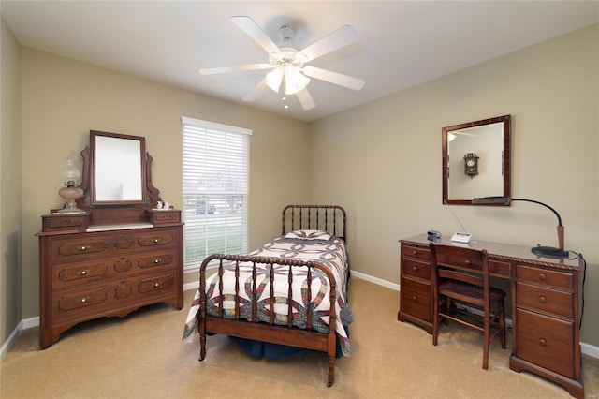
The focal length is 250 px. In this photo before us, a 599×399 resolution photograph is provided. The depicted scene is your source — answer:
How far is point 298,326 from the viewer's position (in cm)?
183

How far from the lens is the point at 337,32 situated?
1.52 m

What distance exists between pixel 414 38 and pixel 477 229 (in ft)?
6.61

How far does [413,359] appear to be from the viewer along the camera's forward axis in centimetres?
203

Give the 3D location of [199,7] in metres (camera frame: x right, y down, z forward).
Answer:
(-0.74, -1.41, 1.85)

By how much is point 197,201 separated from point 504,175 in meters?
3.60

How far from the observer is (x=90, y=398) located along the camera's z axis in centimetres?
162

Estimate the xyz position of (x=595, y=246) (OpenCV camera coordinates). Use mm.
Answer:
(2411, 385, 2041)

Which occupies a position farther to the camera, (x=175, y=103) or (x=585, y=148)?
(x=175, y=103)

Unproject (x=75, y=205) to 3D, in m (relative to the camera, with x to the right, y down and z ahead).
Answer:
(-2.20, 0.06, 2.46)

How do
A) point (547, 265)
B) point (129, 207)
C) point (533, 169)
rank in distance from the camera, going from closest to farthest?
point (547, 265) < point (533, 169) < point (129, 207)

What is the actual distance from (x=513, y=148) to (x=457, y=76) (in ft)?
3.29

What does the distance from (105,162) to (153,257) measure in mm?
1144

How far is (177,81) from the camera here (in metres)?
3.07

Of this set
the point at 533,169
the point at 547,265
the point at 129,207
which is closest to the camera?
the point at 547,265

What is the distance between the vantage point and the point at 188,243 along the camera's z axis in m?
3.41

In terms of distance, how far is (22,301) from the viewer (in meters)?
2.41

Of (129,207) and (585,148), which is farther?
(129,207)

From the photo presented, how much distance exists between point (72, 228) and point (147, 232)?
59 cm

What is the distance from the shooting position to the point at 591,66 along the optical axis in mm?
2045

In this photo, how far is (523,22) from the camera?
2.02m

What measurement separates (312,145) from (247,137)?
1.28 metres

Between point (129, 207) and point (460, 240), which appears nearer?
point (460, 240)
